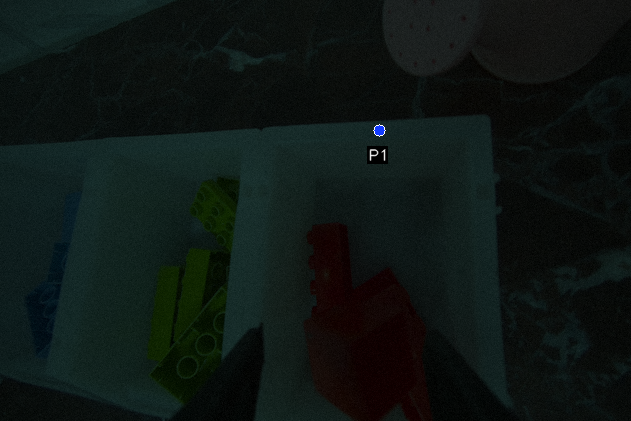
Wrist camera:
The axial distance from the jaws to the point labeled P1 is 2.7 in.
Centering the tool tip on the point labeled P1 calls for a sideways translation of 0.9 in right.
